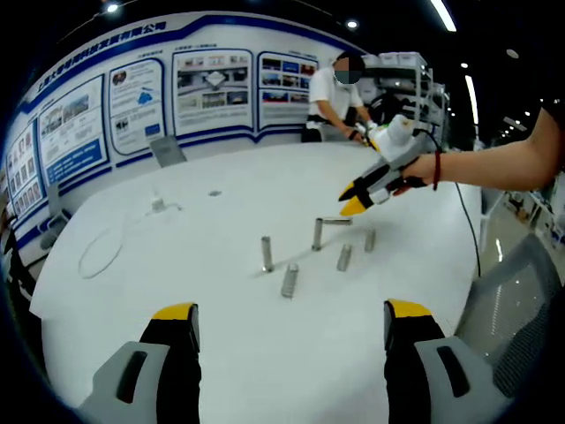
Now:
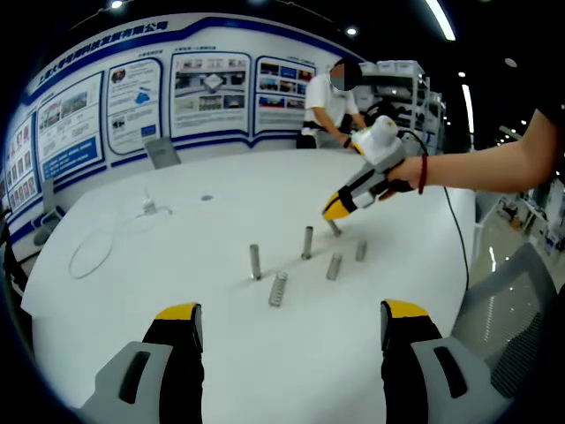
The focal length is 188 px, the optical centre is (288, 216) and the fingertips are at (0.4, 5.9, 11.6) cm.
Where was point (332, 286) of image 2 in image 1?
[342, 278]
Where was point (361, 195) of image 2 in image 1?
[377, 191]
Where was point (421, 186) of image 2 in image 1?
[435, 183]
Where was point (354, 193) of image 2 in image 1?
[370, 190]
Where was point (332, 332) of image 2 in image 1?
[343, 323]
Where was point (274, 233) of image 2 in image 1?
[285, 225]
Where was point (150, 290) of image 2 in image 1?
[159, 286]
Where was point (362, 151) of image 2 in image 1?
[378, 149]
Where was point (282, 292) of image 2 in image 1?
[294, 283]
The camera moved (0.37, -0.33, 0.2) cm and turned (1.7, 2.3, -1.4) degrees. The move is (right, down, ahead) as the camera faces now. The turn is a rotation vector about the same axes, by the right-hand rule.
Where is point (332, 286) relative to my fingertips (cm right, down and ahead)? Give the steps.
Same point in image 1: (342, 278)
Lens distortion: small
Without the rotation = (342, 278) rotated by (-1.7, -2.3, 1.4) degrees = (333, 285)
Parallax in x = 333 − 332 = 1 px, too small to triangulate
Depth by eye ≈ 25.2 cm
Right of the camera ≈ 6.3 cm
Down from the camera ≈ 10.0 cm
From the fingertips = (right, down, depth) − fingertips = (6.3, 10.0, 25.2) − (0.4, 5.9, 11.6) = (5.9, 4.1, 13.6) cm
Would closing now pinch that exact spot? no
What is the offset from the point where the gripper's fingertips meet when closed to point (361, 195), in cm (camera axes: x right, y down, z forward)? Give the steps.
Same point in image 1: (377, 191)
Lens distortion: small
Without the rotation = (377, 191) rotated by (-1.7, -2.3, 1.4) degrees = (368, 199)
Parallax in x = 368 − 361 = 7 px, too small to triangulate
Depth by eye ≈ 27.7 cm
Right of the camera ≈ 11.4 cm
Down from the camera ≈ -3.3 cm
From the fingertips = (right, down, depth) − fingertips = (11.4, -3.3, 27.7) − (0.4, 5.9, 11.6) = (11.0, -9.2, 16.1) cm
Would closing now pinch that exact spot? no
